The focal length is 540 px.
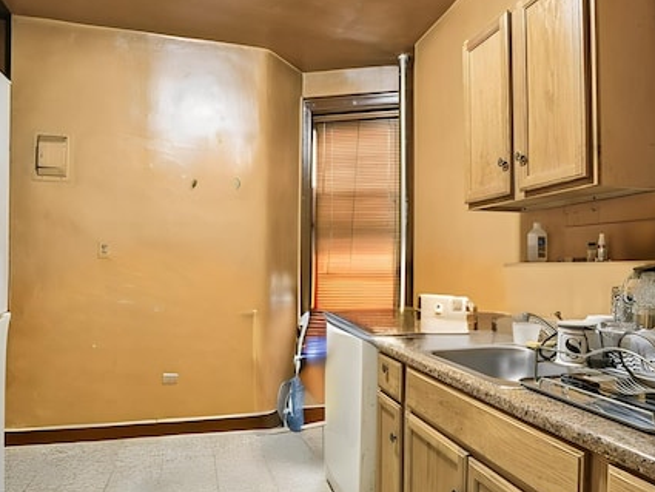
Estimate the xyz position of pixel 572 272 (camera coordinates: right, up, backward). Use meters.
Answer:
(0.89, -0.10, -1.91)

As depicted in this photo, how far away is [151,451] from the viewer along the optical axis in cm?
322

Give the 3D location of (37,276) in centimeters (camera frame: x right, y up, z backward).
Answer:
(-176, -19, -343)

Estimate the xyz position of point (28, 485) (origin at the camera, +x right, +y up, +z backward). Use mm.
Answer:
(-1476, -1188, -2731)

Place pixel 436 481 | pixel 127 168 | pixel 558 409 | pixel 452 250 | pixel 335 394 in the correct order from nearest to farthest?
pixel 558 409
pixel 436 481
pixel 335 394
pixel 452 250
pixel 127 168

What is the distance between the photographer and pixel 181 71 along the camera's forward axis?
367 cm

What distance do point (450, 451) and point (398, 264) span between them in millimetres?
2485

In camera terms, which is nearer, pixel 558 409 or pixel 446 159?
pixel 558 409

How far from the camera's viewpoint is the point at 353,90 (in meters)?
4.02

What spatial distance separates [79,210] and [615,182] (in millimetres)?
3087

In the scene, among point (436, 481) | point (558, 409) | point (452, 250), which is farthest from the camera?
point (452, 250)

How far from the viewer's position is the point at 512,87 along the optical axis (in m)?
1.88

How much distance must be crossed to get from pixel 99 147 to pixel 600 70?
2995 mm

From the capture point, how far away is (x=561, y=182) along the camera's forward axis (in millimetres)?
1622

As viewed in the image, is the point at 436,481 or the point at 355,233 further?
the point at 355,233

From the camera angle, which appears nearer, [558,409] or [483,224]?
[558,409]

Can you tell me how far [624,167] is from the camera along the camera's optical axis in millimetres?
1494

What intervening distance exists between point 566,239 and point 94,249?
2.80 m

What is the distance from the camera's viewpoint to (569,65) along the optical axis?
157cm

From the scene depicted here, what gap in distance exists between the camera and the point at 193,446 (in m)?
3.30

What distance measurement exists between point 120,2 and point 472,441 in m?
3.08

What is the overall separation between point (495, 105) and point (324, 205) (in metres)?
2.21

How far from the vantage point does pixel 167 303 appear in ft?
11.8
